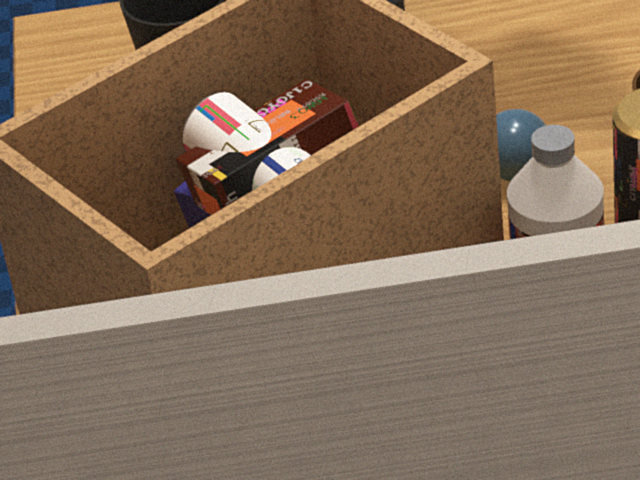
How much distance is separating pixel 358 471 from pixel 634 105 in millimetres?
576

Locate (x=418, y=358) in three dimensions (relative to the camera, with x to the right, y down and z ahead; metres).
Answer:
(0.048, 0.058, 1.061)

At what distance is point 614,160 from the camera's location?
1.61 m

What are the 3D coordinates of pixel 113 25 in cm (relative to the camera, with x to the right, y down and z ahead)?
(-18.8, -19.5, 196.8)

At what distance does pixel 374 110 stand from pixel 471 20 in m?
0.32

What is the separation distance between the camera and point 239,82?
161.0 centimetres

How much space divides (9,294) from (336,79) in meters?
1.54

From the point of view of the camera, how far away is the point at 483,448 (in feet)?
3.63

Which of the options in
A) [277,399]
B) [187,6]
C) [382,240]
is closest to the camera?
[277,399]

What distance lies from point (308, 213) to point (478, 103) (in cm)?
15.6

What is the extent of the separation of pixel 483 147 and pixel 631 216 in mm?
160

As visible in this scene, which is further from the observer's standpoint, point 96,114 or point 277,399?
point 96,114

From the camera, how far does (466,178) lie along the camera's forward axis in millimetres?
1530

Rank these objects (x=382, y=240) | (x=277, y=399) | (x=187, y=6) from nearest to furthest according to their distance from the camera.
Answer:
(x=277, y=399) < (x=382, y=240) < (x=187, y=6)

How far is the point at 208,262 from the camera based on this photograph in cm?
139.1

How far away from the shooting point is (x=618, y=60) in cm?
184.8

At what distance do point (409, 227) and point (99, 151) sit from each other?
0.23 metres

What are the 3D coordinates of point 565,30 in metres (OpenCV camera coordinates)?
(0.215, -0.183, 1.890)

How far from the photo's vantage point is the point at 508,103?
1817 mm

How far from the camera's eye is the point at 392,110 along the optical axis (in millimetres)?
1457

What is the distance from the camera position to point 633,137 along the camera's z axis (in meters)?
1.57

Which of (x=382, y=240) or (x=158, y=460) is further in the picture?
(x=382, y=240)
